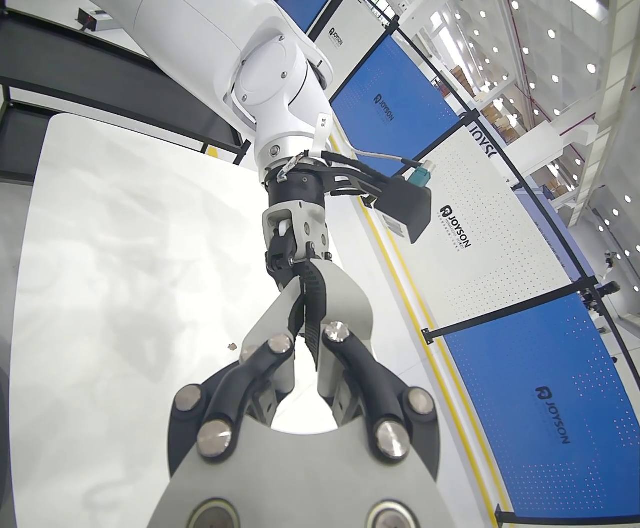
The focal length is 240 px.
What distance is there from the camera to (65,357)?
0.797 ft

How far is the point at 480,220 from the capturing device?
1.337 m

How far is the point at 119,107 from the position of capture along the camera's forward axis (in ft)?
1.954

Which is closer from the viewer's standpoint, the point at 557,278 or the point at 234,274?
the point at 234,274

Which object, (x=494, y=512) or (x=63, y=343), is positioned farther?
(x=494, y=512)

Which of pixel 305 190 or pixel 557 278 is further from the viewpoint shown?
pixel 557 278

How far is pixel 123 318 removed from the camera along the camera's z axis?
11.55 inches

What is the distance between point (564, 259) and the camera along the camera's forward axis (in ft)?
3.820

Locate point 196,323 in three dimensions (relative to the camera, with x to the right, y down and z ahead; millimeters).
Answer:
(-165, 89, 349)

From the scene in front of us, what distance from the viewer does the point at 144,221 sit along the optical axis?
0.356m

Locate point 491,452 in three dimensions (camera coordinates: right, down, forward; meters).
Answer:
(1.194, 1.278, 1.544)

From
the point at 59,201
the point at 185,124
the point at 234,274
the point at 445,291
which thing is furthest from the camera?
the point at 445,291

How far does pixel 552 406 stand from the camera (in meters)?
1.288

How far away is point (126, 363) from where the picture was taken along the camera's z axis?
0.277m

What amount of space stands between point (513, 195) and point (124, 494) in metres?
1.716

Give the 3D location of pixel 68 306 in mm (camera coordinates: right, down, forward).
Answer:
(-270, 50, 262)

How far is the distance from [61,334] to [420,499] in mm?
352

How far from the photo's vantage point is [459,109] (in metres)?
1.421

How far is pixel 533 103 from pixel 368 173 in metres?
5.645

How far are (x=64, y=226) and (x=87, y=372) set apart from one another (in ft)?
0.582

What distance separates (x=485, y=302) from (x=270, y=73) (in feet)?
5.183

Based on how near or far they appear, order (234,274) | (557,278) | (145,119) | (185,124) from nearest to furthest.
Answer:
(234,274), (145,119), (185,124), (557,278)

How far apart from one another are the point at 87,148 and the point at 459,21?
593.7 cm
